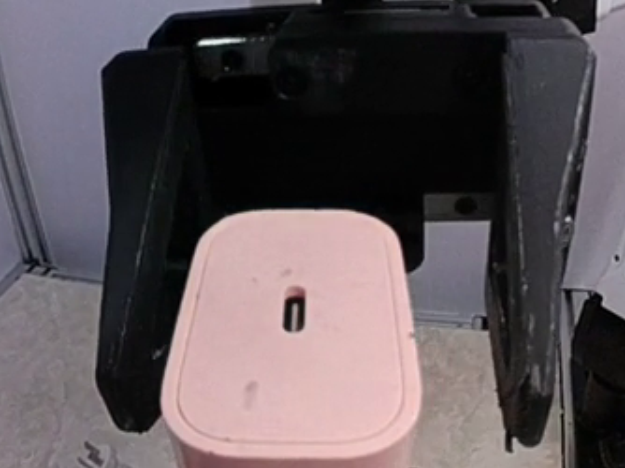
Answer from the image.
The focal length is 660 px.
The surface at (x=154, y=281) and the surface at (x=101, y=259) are 34.3 inches apart.
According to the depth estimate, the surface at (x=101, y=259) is 36.9 inches from the camera.
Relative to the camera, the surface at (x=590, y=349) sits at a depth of 20.3 inches.
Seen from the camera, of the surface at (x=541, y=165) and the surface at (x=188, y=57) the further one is the surface at (x=188, y=57).
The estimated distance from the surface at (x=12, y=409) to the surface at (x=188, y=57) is 24.8 inches.
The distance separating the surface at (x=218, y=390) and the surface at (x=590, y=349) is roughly 20.4 inches.
